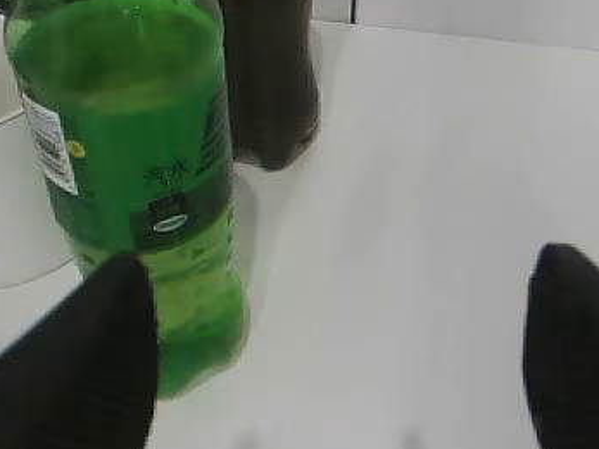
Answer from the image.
Sideways distance, fingertips to the sprite at (125, 87)? (Unit: centimeters) Just the number. Count left as positive.
=> +5.3
What's the along-axis gap between the gripper tips and the sprite at (125, 87)? (Unit: centimeters) Just the number.
=> 10.1
